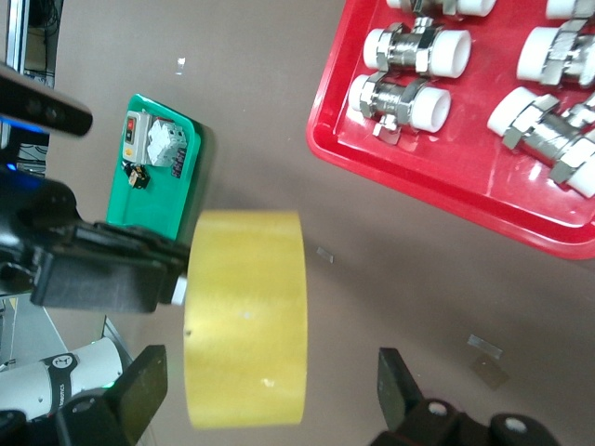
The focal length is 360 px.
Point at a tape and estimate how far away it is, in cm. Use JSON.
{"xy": [246, 311], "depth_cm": 15.4}
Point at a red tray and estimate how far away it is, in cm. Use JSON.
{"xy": [459, 169], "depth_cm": 36.5}
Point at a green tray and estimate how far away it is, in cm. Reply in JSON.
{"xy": [153, 208], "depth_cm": 74.3}
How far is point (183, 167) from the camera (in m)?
0.628
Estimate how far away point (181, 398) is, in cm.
70.2
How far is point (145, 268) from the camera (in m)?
0.203
